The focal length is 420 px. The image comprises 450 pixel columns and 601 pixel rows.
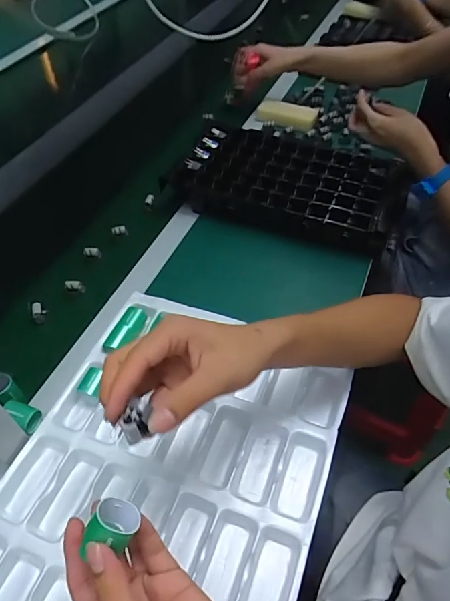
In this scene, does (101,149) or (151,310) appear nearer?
(151,310)

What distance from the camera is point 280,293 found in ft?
2.374

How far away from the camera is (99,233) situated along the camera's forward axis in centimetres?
69.6

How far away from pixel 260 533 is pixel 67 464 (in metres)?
0.216

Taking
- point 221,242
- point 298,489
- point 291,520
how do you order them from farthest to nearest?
point 221,242
point 298,489
point 291,520

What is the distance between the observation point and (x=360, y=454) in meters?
1.131

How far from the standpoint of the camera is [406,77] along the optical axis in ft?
2.934

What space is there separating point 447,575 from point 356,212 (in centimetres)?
49.5

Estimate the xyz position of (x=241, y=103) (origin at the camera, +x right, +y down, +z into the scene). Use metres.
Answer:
(0.035, -0.442, 1.035)

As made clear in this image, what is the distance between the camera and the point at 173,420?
0.282 meters

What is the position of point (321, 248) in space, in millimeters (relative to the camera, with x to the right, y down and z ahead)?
(151, -75, 682)

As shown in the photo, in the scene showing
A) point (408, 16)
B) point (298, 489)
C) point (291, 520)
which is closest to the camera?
point (291, 520)

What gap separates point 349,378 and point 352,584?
9.12 inches

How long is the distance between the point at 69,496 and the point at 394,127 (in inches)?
26.78

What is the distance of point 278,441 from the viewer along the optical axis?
0.459m

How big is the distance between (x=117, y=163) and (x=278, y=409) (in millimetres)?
717

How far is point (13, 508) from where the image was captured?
40.7 cm

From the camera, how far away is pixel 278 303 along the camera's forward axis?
2.402 ft

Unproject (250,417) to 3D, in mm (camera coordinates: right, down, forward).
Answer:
(29, 138, 472)

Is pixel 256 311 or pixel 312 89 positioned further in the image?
pixel 312 89

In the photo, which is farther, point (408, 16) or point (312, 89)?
point (408, 16)

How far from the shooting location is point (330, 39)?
1.202m

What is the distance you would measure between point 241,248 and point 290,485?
1.247 feet
